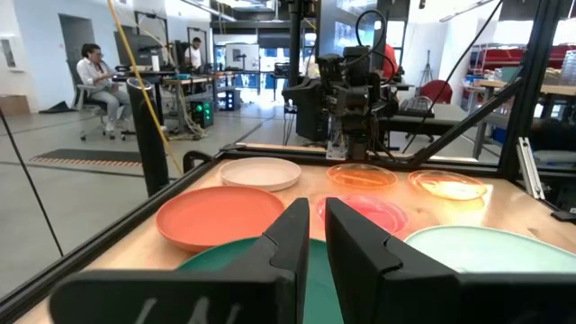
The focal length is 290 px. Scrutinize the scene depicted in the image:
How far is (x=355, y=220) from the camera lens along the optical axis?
0.276 feet

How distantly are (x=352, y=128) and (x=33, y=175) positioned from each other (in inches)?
140.52

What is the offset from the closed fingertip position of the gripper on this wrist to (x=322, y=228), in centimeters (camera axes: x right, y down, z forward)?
(4.3, 8.6, 37.3)

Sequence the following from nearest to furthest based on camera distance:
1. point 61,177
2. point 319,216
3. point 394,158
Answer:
1. point 319,216
2. point 394,158
3. point 61,177

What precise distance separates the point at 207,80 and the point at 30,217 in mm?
3449

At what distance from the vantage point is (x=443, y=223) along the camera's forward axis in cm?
50.7

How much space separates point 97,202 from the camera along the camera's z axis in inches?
95.98

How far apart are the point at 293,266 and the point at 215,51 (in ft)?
19.686

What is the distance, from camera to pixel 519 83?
0.658 metres

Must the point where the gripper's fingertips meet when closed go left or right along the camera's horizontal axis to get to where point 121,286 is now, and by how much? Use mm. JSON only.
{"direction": "left", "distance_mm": 30}

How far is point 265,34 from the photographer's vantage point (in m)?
5.295

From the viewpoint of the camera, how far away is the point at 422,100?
1.460m

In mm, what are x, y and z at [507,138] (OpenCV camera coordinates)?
(532, -65, 708)

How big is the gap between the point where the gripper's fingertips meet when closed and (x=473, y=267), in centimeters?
37.0

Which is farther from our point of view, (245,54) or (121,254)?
(245,54)

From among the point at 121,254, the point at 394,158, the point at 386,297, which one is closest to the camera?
the point at 386,297

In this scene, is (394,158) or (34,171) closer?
(394,158)

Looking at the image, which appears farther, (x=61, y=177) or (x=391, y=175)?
(x=61, y=177)

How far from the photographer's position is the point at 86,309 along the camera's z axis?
0.035 meters

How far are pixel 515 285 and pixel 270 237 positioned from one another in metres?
0.051

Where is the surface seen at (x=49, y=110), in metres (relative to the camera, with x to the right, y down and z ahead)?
(-4.635, -1.052, 5.556)

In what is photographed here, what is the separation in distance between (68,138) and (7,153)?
0.799 metres

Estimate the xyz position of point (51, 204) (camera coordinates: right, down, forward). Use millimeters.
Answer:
(-1979, 331, 2390)

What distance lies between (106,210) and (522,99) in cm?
265.4

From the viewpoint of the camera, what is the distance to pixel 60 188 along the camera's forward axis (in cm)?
269.7

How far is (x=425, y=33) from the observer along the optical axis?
4842 millimetres

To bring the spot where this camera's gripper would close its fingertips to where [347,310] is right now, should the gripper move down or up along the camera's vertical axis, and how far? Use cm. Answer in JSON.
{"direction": "down", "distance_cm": 2.1}
